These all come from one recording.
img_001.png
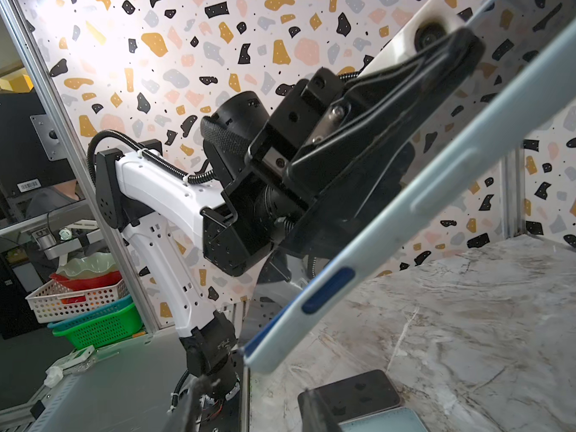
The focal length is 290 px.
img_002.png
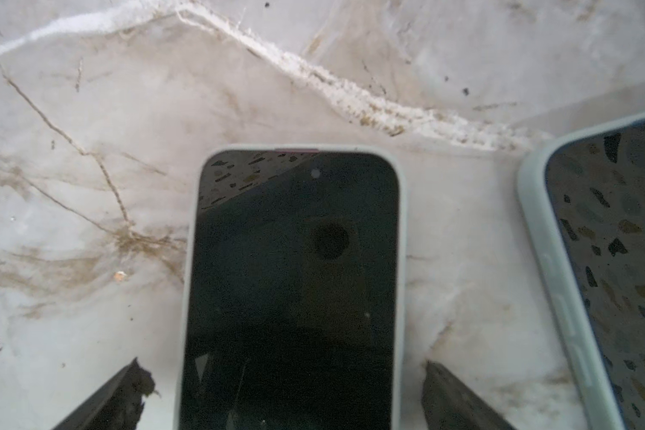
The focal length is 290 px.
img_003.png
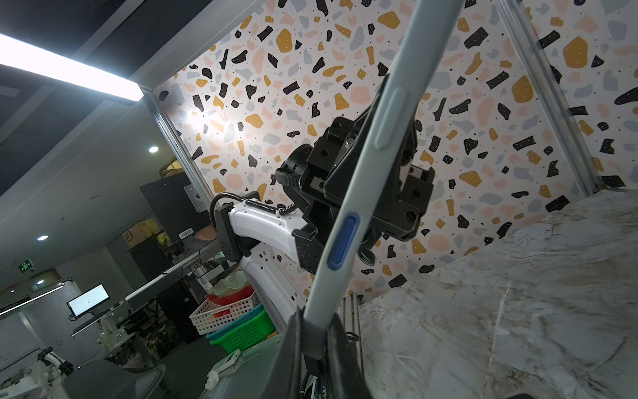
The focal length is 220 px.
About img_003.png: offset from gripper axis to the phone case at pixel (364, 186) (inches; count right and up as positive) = [0.7, 2.3]
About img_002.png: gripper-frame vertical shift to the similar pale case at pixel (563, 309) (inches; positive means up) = 0.9
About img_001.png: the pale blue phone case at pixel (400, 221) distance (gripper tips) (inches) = 2.8
